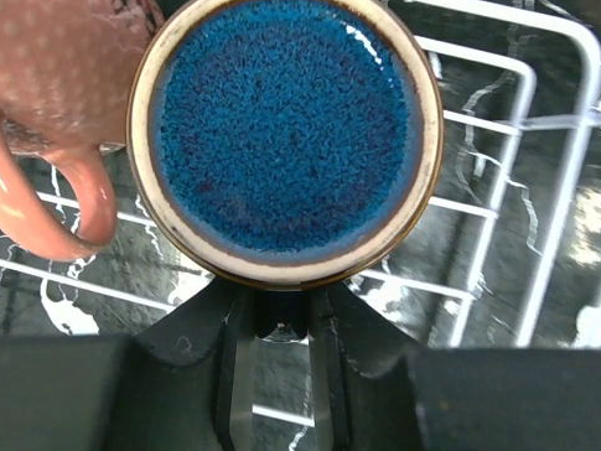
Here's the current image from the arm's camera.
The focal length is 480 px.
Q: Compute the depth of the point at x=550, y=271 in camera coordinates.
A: 19.2 centimetres.
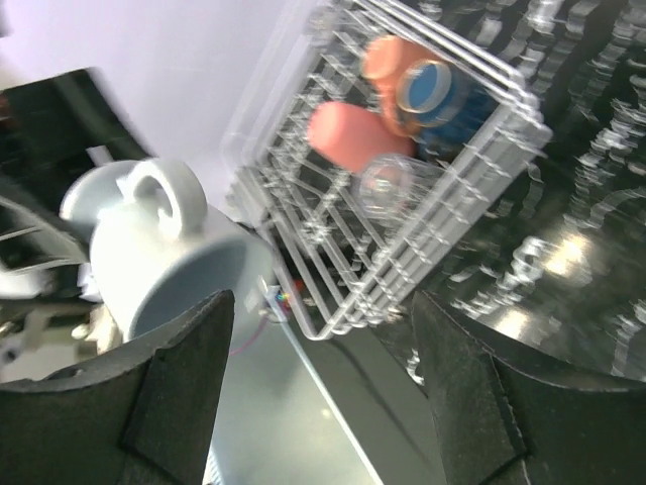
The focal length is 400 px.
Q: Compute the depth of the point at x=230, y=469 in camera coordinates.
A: 70.5 centimetres.
